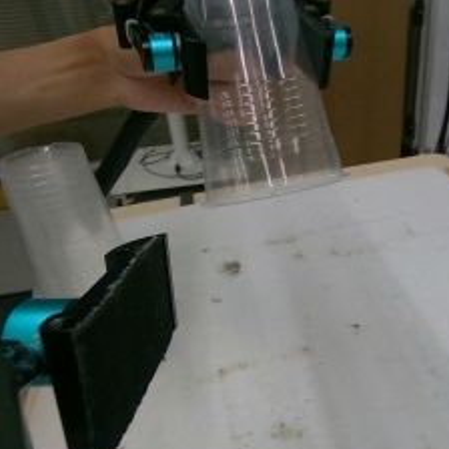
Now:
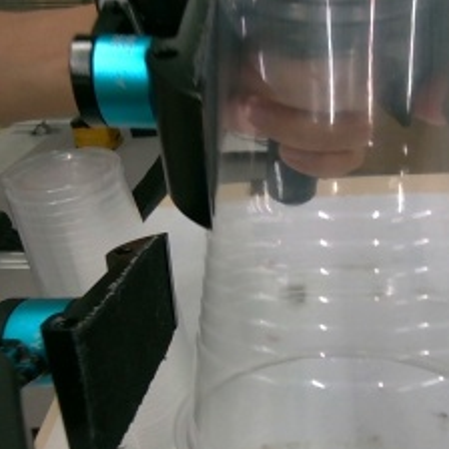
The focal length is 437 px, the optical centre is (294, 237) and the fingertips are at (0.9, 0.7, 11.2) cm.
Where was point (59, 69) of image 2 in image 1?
[36, 89]
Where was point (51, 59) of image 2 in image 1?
[27, 82]
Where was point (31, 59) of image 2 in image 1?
[9, 85]
